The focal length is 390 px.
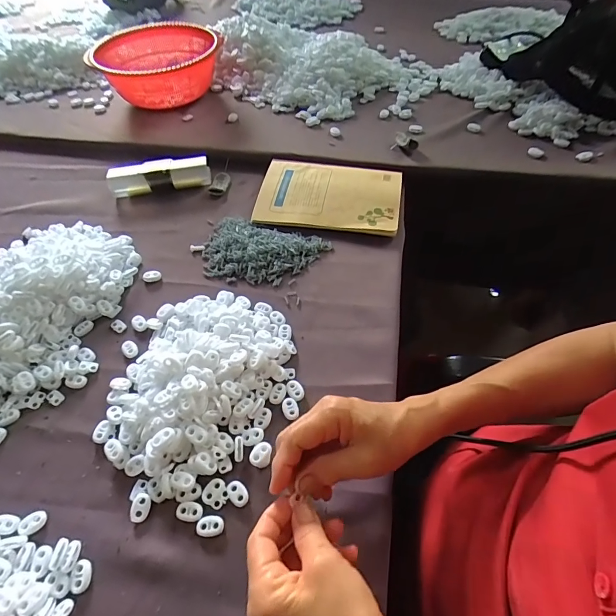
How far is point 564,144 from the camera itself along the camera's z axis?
644 millimetres

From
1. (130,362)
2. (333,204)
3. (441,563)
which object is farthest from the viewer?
(333,204)

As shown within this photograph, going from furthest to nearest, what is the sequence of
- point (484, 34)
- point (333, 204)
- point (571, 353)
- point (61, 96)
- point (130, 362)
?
1. point (484, 34)
2. point (61, 96)
3. point (333, 204)
4. point (130, 362)
5. point (571, 353)

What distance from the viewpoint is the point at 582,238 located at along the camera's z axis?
0.67m

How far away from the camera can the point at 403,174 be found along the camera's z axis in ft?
2.01

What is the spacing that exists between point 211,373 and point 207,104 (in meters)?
0.64

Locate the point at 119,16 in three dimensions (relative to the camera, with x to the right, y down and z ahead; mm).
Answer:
(-555, -860, 1148)

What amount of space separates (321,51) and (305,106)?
6.07 inches

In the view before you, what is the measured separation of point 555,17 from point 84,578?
1.42 meters

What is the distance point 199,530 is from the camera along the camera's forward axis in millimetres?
326

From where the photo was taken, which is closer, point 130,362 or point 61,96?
point 130,362

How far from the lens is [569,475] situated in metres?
0.28

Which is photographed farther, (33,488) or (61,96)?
(61,96)

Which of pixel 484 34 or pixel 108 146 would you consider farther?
pixel 484 34

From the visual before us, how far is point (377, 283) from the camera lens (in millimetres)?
502

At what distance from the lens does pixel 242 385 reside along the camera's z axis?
39.5cm

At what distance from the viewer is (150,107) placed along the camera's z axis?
0.79 m

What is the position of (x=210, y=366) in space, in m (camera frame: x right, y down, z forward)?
(-0.100, 0.060, 0.400)

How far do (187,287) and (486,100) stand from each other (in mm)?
656

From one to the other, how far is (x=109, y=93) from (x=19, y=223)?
1.323 feet

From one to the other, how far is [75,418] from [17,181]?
0.51m

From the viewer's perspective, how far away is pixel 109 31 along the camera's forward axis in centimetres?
108.4

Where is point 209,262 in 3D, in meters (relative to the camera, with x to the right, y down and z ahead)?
(-0.132, -0.062, 0.525)
